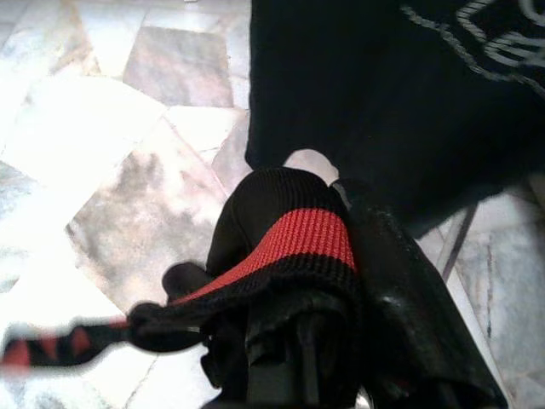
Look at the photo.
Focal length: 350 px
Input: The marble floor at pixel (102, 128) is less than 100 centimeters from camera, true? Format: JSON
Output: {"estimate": true}
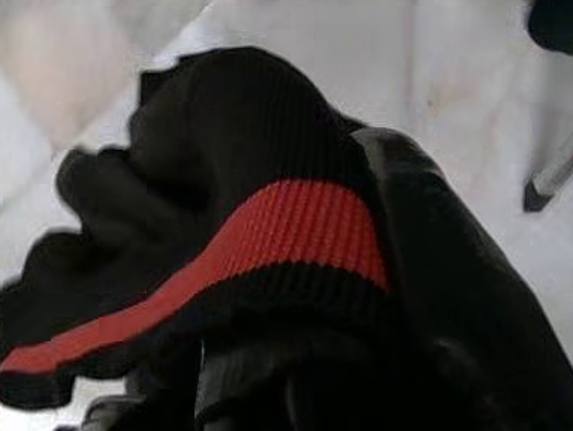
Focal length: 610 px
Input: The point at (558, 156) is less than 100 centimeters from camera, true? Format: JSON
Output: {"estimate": true}
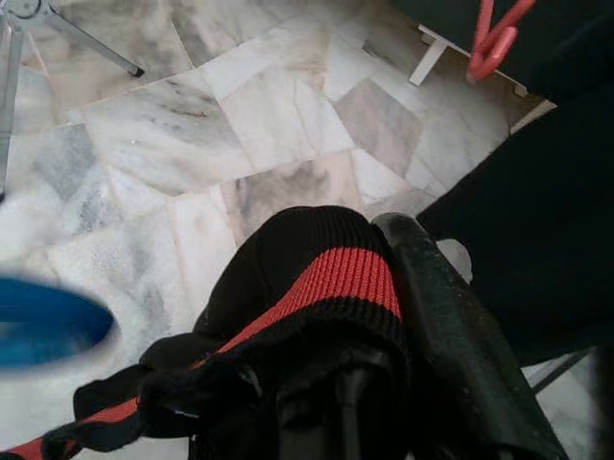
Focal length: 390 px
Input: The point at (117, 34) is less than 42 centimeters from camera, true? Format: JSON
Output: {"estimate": false}
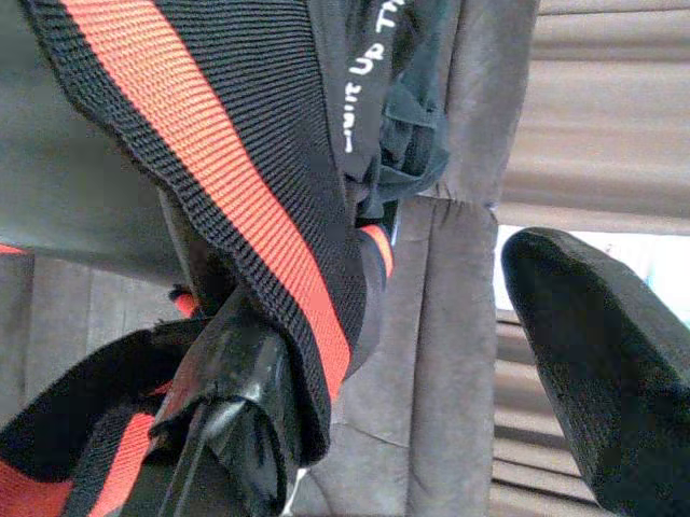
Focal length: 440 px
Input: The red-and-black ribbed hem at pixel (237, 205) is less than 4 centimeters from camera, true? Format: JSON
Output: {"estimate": false}
